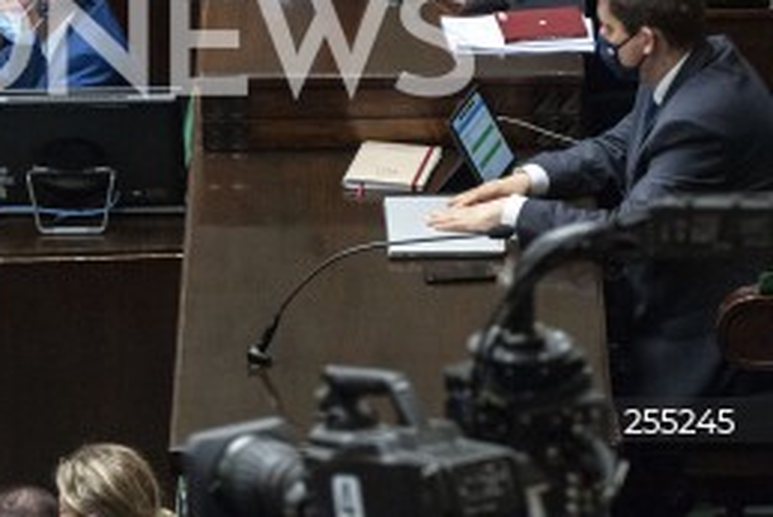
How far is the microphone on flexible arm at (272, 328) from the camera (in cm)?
1057.8
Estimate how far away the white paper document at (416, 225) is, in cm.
1136.7
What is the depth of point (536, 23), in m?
12.309
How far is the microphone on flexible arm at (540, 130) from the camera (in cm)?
1208.6
